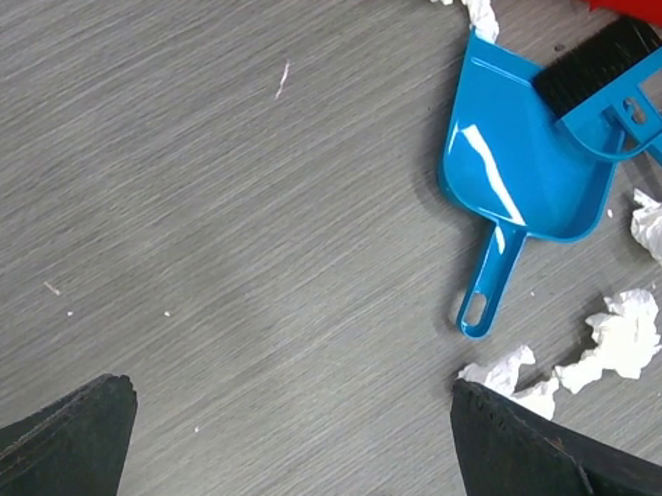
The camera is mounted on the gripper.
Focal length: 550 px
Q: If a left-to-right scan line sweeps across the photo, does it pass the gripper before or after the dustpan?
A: Before.
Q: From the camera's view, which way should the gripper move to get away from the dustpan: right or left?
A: Left.
